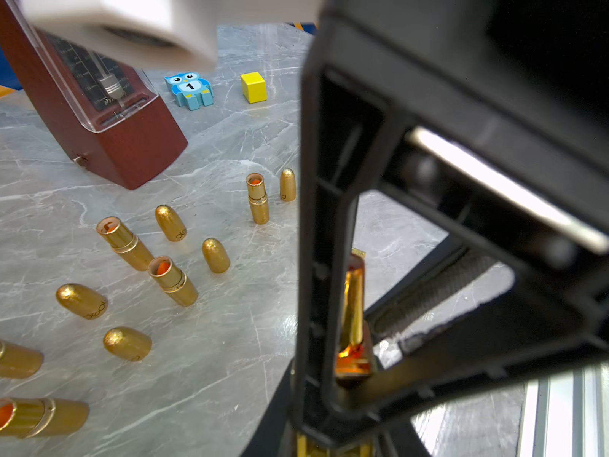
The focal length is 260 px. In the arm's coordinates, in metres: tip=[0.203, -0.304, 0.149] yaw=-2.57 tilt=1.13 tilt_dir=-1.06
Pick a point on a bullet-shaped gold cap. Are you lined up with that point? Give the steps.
Bullet-shaped gold cap: pixel (126, 343)
Going straight down, the gripper lands at: (313, 403)
Offset right in the image: about -0.139 m
Offset up in the image: about 0.032 m
Image right, in the arm's axes = (cos(yaw), sin(yaw)) = (cos(-2.57), sin(-2.57)) = (-0.841, -0.541)
Image up, in the arm's axes = (-sin(yaw), cos(yaw)) = (0.541, -0.841)
Move = offset right * image right + offset up * image up = -0.139 * (-0.841, -0.541) + 0.032 * (0.541, -0.841) = (0.134, 0.048) m
Goal = tip + move = (0.203, -0.304) + (0.134, 0.048) = (0.337, -0.256) m
Distance to move = sqrt(0.134^2 + 0.048^2) = 0.142 m
Lined up (within 0.02 m)? 0.142 >= 0.02, so no
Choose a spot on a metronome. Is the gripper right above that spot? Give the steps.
Metronome: pixel (101, 108)
Going straight down, the gripper lands at: (313, 403)
Offset right in the image: about -0.220 m
Offset up in the image: about 0.215 m
Image right, in the arm's axes = (cos(yaw), sin(yaw)) = (cos(-2.57), sin(-2.57)) = (-0.841, -0.541)
Image up, in the arm's axes = (-sin(yaw), cos(yaw)) = (0.541, -0.841)
Move = offset right * image right + offset up * image up = -0.220 * (-0.841, -0.541) + 0.215 * (0.541, -0.841) = (0.301, -0.062) m
Goal = tip + move = (0.203, -0.304) + (0.301, -0.062) = (0.504, -0.366) m
Distance to move = sqrt(0.301^2 + (-0.062)^2) = 0.307 m
Lined up (within 0.02 m)? 0.307 >= 0.02, so no
